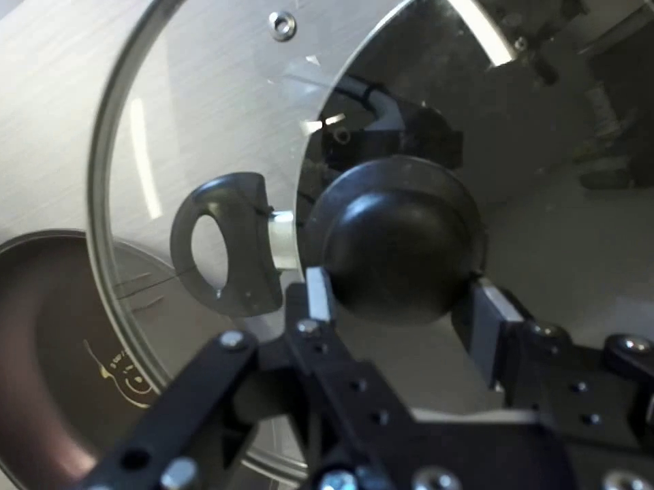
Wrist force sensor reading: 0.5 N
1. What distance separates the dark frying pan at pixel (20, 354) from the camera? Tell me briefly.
Maybe 0.458 m.
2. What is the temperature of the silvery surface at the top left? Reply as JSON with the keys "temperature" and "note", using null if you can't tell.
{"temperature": null, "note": "I can't tell the surface's temperature from a photo."}
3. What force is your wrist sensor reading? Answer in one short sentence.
My wrist force sensor reads 0.5 N.
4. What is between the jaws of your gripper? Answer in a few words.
A round black knob
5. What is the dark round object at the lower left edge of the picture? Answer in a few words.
A dark pan
